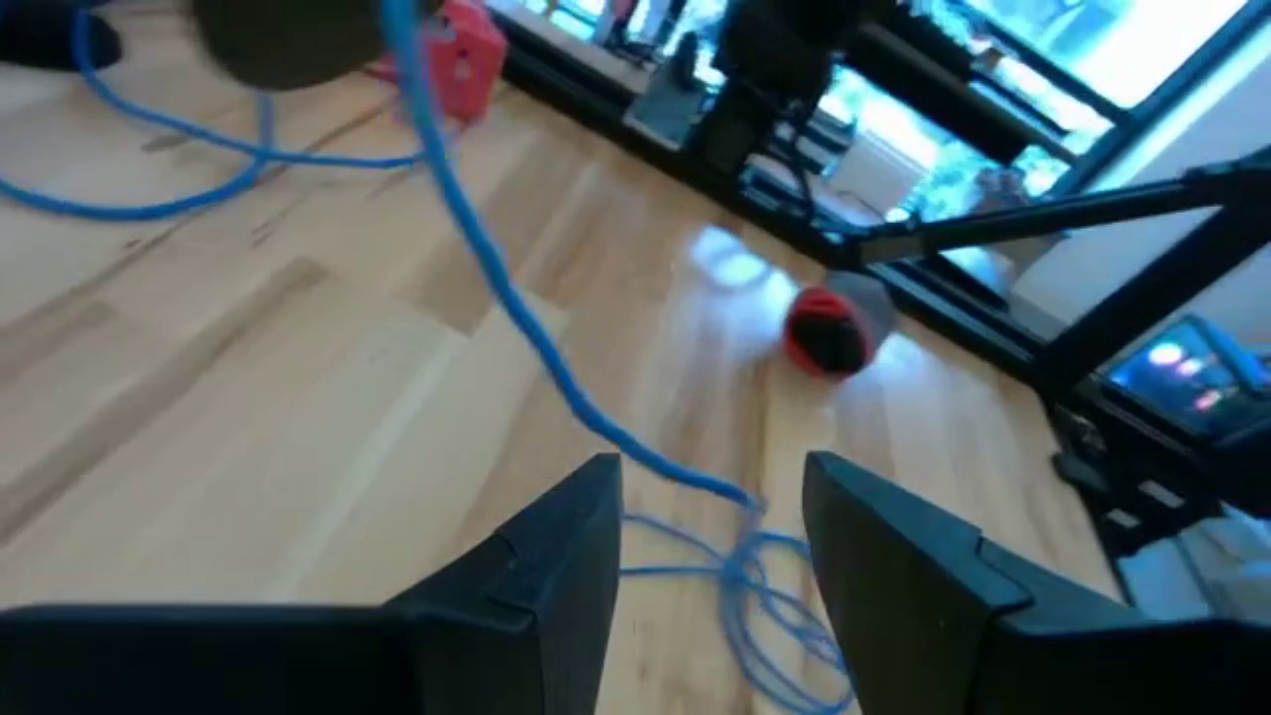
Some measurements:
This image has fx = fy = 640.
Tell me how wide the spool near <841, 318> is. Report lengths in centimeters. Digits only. 5.9
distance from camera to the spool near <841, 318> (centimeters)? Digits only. 39.2
